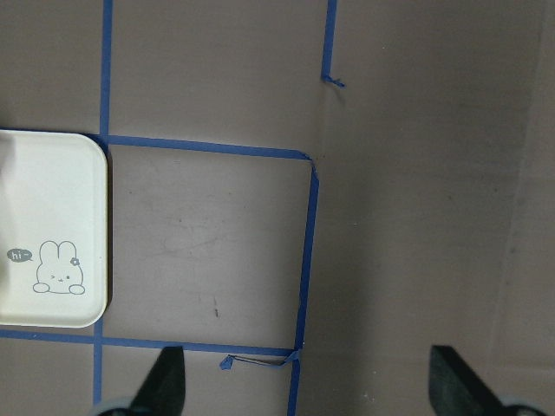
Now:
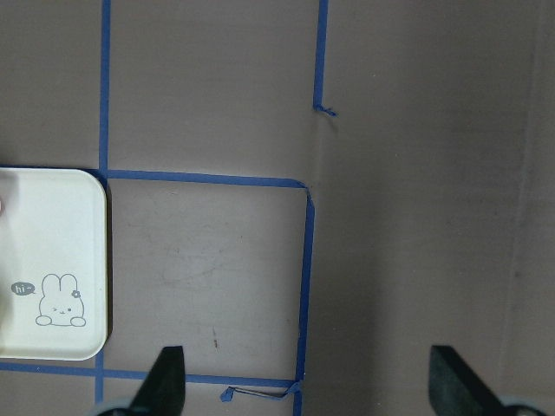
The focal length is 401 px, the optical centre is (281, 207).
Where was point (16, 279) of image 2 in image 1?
[12, 245]
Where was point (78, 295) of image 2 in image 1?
[77, 263]
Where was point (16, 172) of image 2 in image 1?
[13, 134]
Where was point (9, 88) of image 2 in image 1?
[5, 47]
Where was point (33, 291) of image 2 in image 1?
[30, 258]
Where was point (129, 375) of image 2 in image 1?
[129, 343]
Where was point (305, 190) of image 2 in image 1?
[310, 162]
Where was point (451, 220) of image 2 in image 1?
[452, 196]
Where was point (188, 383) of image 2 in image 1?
[188, 354]
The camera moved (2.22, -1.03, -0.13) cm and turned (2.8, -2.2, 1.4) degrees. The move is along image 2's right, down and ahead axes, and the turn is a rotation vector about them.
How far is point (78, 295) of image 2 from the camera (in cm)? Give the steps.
Match in image 1: (77, 263)
Lens distortion: small
With the camera's turn undone = (77, 263) rotated by (-2.8, 2.2, -1.4) degrees = (96, 287)
Shift in x = 96 - 78 = 18 px
Pixels from centre = 96 - 281 = -185 px
Depth = (focal length * move right - pixels from centre * move ahead) / shift = (401 * 2.22 - (-185) * (-0.13)) / 18 = (890.22 - 24.05) / 18 = 866.17 / 18 = 48.1 cm
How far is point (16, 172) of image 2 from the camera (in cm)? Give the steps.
Match in image 1: (13, 134)
Lens distortion: small
With the camera's turn undone = (13, 134) rotated by (-2.8, 2.2, -1.4) degrees = (35, 162)
Shift in x = 35 - 16 = 19 px
Pixels from centre = 35 - 281 = -246 px
Depth = (focal length * move right - pixels from centre * move ahead) / shift = (401 * 2.22 - (-246) * (-0.13)) / 19 = (890.22 - 31.98) / 19 = 858.24 / 19 = 45.2 cm
